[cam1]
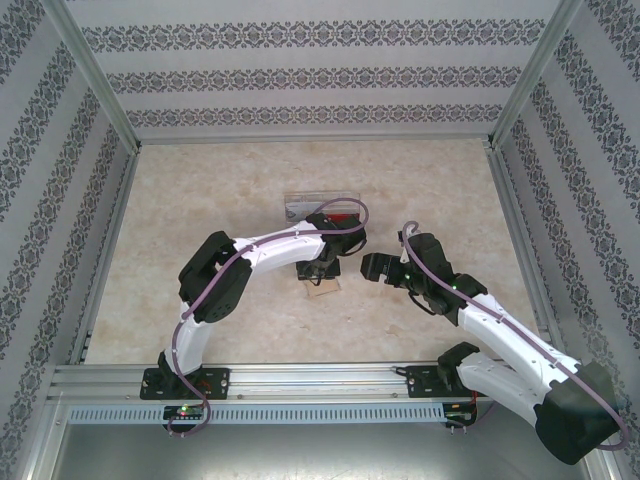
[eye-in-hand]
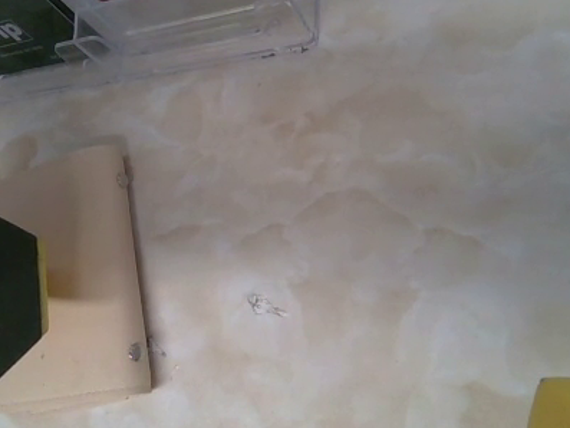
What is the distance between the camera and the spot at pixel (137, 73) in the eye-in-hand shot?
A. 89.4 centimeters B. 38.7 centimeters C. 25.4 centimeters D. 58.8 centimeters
C
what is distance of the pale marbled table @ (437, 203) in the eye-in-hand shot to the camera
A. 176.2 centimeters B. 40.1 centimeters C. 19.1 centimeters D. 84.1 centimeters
C
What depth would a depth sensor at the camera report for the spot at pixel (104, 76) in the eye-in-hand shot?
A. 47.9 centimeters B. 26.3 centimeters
B
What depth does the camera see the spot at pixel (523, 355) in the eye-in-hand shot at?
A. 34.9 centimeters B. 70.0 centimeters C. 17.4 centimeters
C
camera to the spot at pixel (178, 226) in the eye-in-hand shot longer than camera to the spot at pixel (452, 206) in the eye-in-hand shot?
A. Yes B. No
A
